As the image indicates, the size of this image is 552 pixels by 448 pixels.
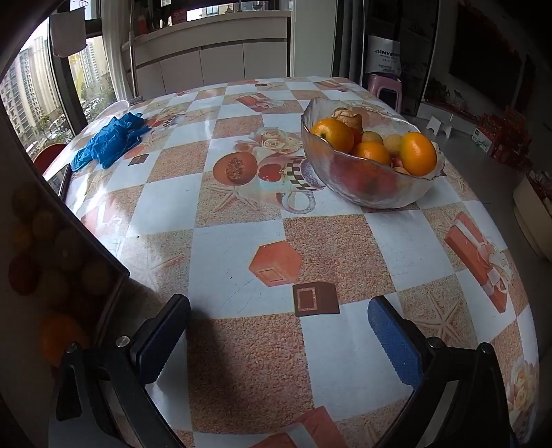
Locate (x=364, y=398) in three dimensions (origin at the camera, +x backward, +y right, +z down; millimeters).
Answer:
(-80, 45, 85)

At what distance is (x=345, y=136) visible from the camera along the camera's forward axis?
0.443 ft

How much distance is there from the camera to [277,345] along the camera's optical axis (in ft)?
0.33

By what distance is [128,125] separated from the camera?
249 mm

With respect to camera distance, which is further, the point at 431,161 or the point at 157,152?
the point at 157,152

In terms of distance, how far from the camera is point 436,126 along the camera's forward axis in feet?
4.93

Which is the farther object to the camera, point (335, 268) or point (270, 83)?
point (270, 83)

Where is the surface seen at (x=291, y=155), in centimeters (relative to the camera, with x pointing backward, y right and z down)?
(-19.8, 1.3, -7.8)

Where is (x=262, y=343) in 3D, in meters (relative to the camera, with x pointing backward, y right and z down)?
(-0.101, -0.008, 0.056)

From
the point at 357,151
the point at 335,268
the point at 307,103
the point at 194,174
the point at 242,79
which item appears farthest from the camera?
the point at 242,79

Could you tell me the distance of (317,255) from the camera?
13.2 centimetres

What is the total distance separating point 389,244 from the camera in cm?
13.7

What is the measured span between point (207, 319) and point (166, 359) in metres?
0.04

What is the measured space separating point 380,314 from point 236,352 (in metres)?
0.07

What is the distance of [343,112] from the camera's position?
17.1cm

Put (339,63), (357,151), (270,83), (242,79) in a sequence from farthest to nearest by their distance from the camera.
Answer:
(242,79) > (339,63) > (270,83) > (357,151)

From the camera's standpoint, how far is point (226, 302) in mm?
114

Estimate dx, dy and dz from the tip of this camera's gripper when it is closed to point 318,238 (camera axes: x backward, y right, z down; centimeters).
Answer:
(-1.0, 2.7, -3.3)

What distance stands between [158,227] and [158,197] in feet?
0.12

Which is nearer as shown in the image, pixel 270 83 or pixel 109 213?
pixel 109 213

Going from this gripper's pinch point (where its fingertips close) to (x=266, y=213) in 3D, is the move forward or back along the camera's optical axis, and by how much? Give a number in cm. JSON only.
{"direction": "forward", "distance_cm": 2.2}

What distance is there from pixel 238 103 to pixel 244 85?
13.3 cm

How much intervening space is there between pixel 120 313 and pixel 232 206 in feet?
0.37

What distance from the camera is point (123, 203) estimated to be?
0.533 feet

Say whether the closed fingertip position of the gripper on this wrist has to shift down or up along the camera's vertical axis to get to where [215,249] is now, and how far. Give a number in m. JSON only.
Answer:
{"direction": "up", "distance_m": 0.026}

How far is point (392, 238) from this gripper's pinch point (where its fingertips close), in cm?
9.0

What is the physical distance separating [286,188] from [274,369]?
0.13 meters
